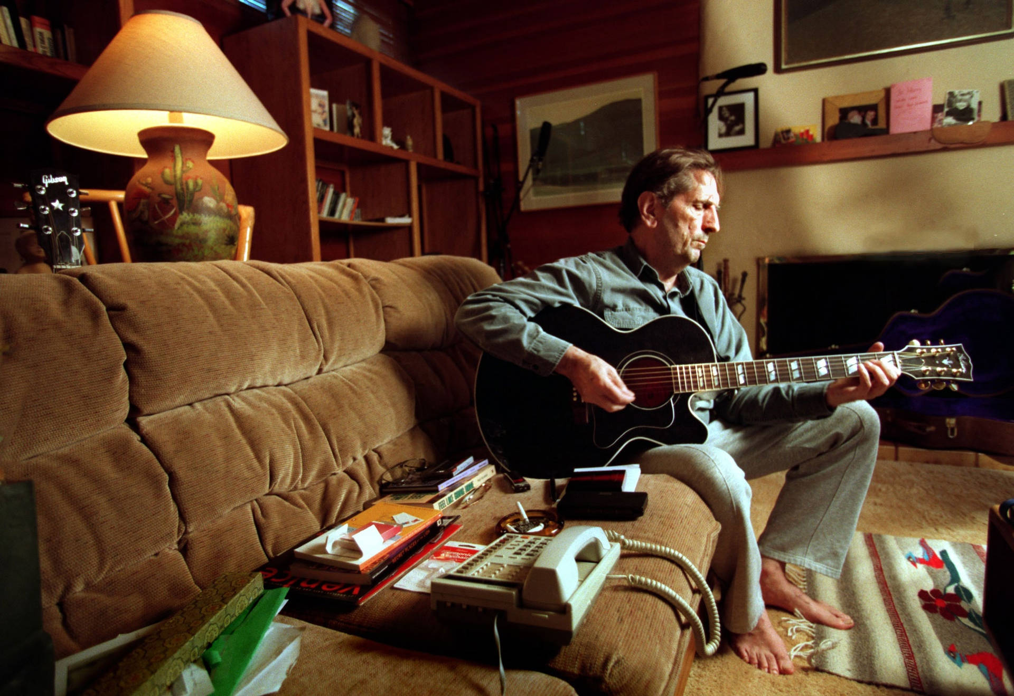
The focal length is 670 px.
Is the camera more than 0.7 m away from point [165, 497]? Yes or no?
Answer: Yes.
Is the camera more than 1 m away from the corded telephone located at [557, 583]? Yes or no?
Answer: No.
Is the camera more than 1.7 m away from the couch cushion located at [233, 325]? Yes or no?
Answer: No.
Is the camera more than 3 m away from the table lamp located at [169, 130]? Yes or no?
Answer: No.
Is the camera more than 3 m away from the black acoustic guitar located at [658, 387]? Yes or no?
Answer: No.
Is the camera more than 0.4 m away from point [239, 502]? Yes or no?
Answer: Yes.
